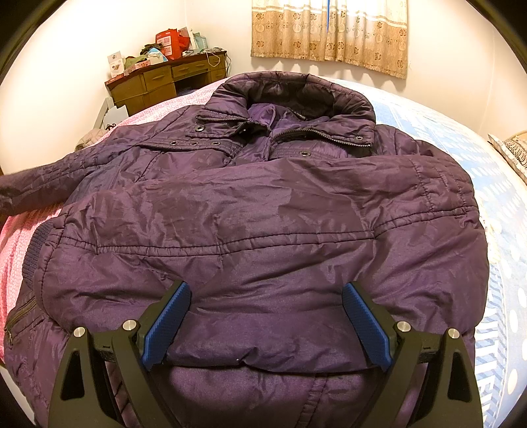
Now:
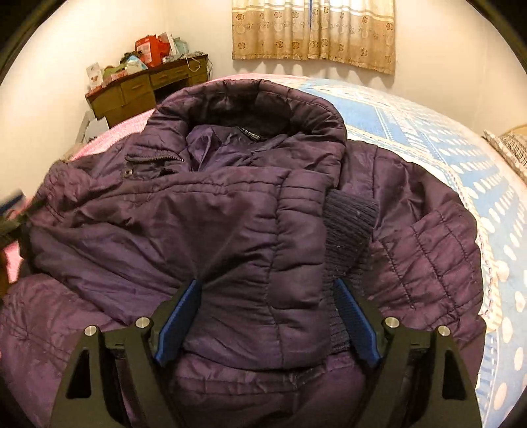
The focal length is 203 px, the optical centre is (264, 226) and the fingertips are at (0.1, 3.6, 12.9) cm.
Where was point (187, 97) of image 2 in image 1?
[247, 80]
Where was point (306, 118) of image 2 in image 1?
[346, 104]
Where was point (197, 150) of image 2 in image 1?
[263, 119]
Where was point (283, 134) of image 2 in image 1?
[324, 116]
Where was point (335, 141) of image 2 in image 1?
[368, 119]
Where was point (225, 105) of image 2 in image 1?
[277, 90]
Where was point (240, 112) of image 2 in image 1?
[287, 97]
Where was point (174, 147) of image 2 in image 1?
[242, 115]
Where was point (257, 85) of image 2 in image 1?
[305, 78]
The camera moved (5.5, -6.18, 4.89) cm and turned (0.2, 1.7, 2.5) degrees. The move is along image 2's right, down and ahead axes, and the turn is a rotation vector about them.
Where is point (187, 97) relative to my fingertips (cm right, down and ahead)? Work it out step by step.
In image 1: (247, 80)
Lens distortion: too large to triangulate
Depth ≈ 21.0 cm
Right of the camera ≈ -10.1 cm
Down from the camera ≈ -16.6 cm
From the fingertips = (right, down, depth) − fingertips = (-10.1, -16.6, 21.0) − (0.1, 3.6, 12.9) = (-10.2, -20.2, 8.1) cm
Between the fingers? no
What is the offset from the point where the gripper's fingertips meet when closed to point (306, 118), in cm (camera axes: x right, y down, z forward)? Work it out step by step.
In image 1: (346, 104)
Lens distortion: too large to triangulate
Depth ≈ 17.6 cm
Right of the camera ≈ 4.1 cm
Down from the camera ≈ -10.5 cm
From the fingertips = (right, down, depth) − fingertips = (4.1, -10.5, 17.6) − (0.1, 3.6, 12.9) = (4.0, -14.1, 4.7) cm
Between the fingers? no
